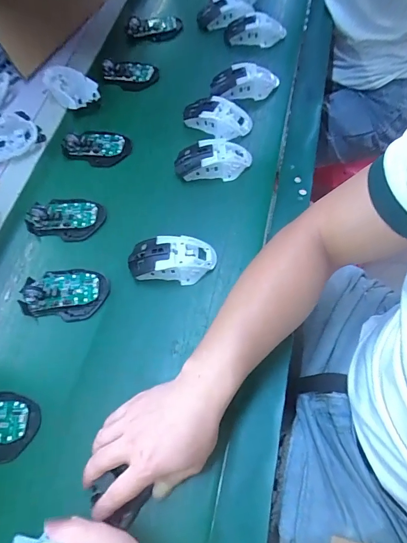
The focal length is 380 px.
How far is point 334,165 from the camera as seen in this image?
34.67 inches

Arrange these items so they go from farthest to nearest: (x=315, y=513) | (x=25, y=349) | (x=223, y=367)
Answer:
1. (x=25, y=349)
2. (x=315, y=513)
3. (x=223, y=367)

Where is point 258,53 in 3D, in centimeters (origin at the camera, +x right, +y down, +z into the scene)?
(10.1, -39.6, 68.5)

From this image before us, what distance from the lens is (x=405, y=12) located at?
645mm

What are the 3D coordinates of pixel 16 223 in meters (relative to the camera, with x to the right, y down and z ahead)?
(-0.282, -0.073, 0.567)

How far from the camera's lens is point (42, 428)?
0.434 m

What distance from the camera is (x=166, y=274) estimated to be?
0.506 metres

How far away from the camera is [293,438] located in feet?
1.617

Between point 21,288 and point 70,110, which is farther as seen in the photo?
point 70,110

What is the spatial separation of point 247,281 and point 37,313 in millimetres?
286

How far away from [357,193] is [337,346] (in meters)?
0.227

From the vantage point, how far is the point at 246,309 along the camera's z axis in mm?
389

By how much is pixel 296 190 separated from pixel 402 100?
389 mm

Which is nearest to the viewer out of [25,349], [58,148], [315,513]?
[315,513]

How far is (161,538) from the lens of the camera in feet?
1.247

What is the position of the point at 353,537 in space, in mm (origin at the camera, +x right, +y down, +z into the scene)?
(169, 300, 424)

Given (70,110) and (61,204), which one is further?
(70,110)

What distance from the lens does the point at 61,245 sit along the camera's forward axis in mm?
553

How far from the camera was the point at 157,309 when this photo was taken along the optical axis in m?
0.496

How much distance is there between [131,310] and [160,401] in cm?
15.9

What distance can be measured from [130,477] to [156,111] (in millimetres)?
602

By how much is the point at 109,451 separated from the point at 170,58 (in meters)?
0.683
